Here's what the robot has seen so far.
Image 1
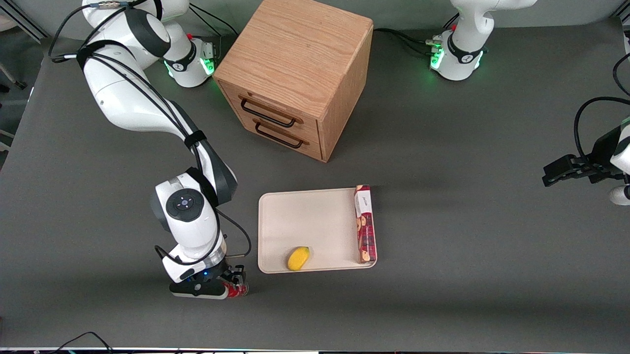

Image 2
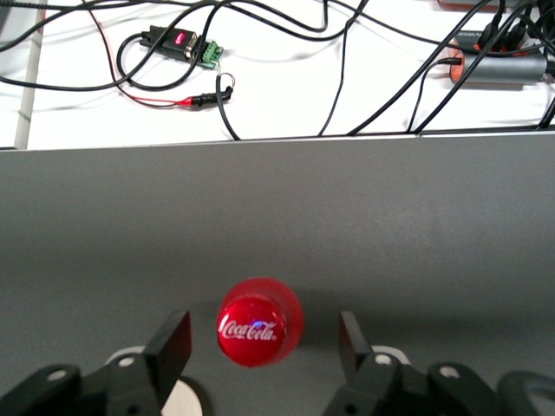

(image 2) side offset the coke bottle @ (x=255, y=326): 2 millimeters left
